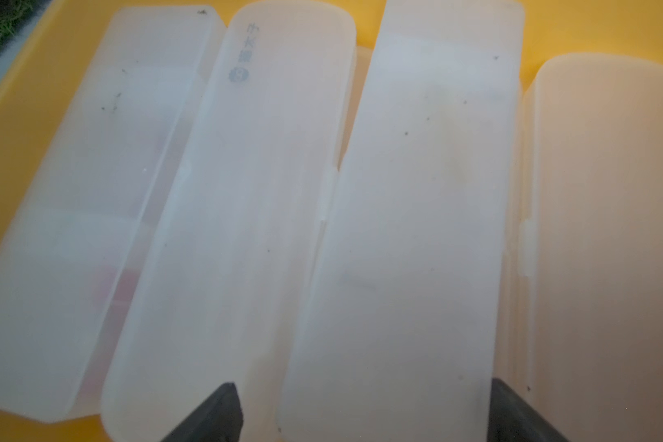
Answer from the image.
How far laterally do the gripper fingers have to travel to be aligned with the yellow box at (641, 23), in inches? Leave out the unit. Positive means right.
+5.4
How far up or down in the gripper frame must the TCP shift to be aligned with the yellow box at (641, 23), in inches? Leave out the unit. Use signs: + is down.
-4.6
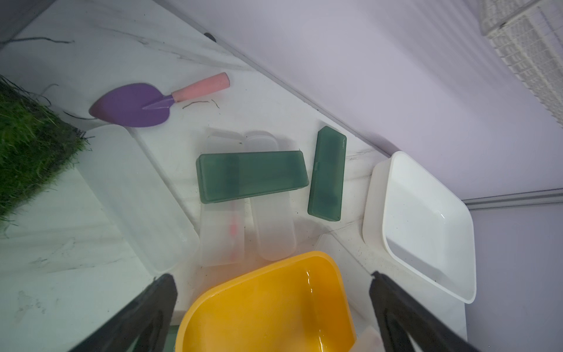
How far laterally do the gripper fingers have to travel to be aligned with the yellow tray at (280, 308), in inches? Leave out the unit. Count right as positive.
+0.2
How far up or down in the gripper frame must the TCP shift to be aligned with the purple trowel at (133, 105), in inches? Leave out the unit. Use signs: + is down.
-1.4
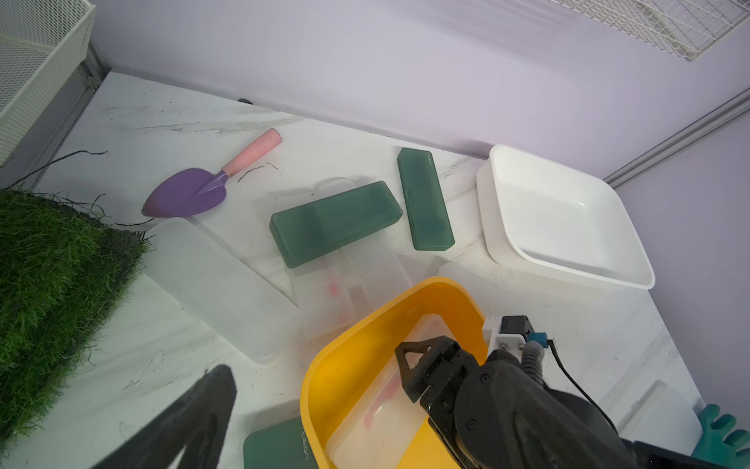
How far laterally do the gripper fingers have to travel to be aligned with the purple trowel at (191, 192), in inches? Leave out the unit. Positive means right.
-9.9
